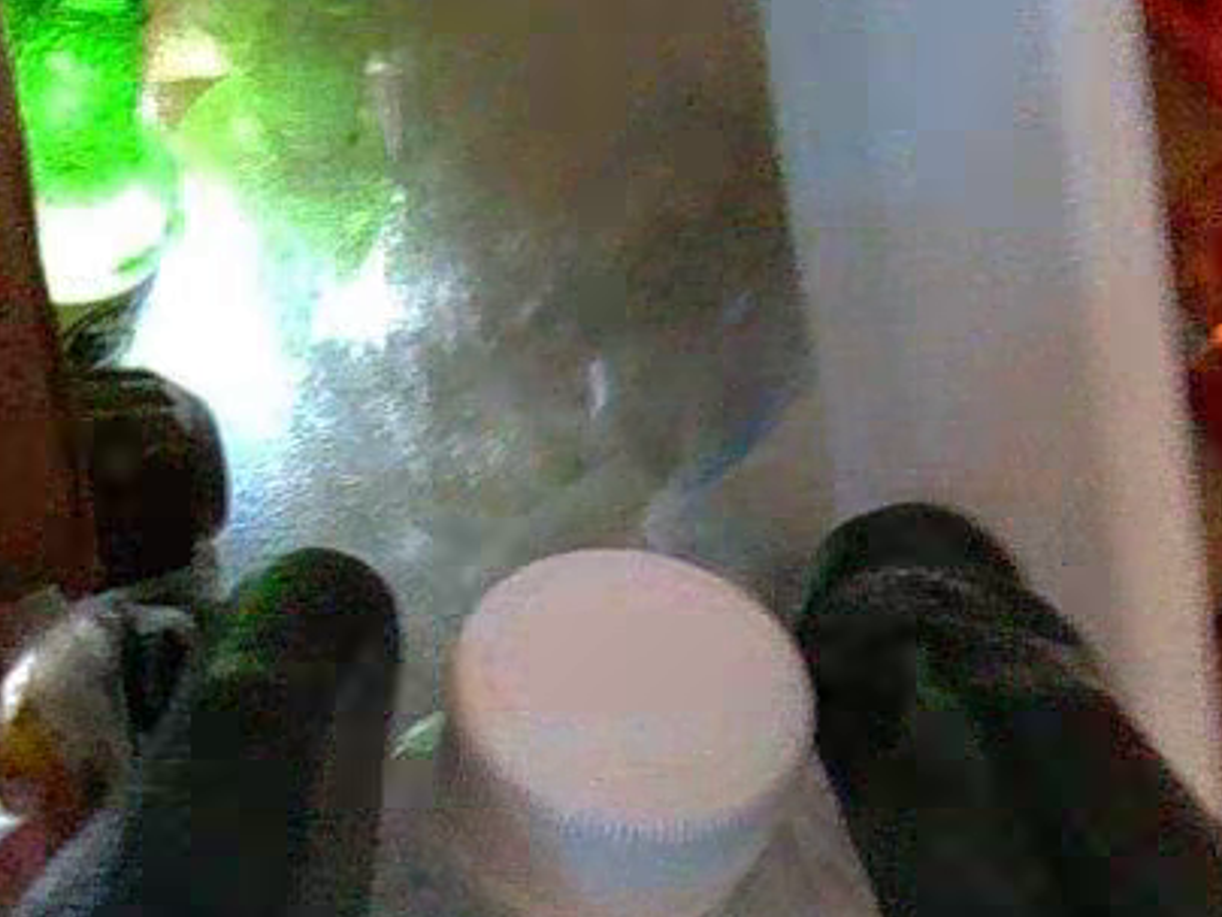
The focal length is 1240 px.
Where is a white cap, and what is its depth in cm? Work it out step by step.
Pixel: (627, 749)
Edge pixels: (448, 732), (806, 761)
Apparent size = √((806 - 448)² + (761 - 732)²) = 359 px
Actual size ≈ 2.5 cm
Depth = focal length × actual size / apparent size = 1240 × 2.5 / 359 = 8.6 cm
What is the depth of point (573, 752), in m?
0.087
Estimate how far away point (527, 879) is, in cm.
9.0
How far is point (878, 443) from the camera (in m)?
0.123
